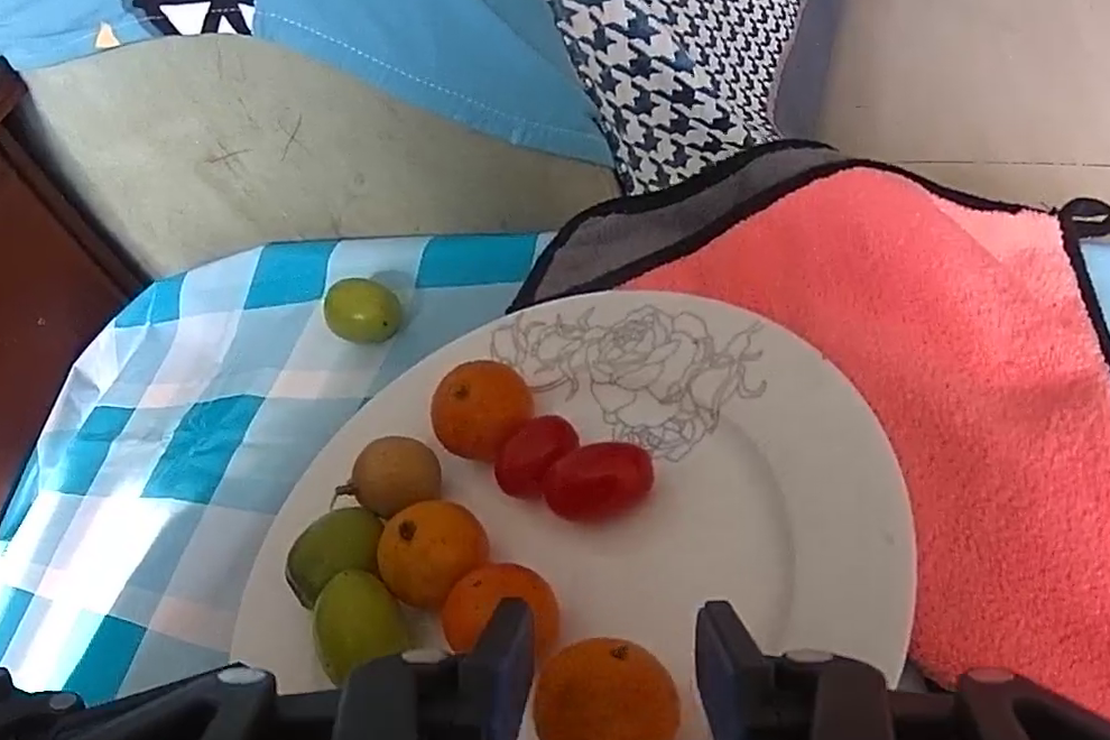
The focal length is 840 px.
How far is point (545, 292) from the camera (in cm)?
31.2
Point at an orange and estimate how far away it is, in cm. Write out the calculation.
Location: (434, 542)
Edges: (388, 587), (469, 511)
Span in the image = sqrt((469 - 388)**2 + (587 - 511)**2) = 111 px
True span ~ 3.1 cm
Distance from the camera = focal length * true span / span in the image = 840 * 3.1 / 111 = 23.5 cm
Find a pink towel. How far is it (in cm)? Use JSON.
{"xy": [1063, 562], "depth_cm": 15.6}
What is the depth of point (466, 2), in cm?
27.6
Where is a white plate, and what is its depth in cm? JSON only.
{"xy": [776, 511], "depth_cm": 21.0}
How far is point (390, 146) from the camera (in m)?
0.334
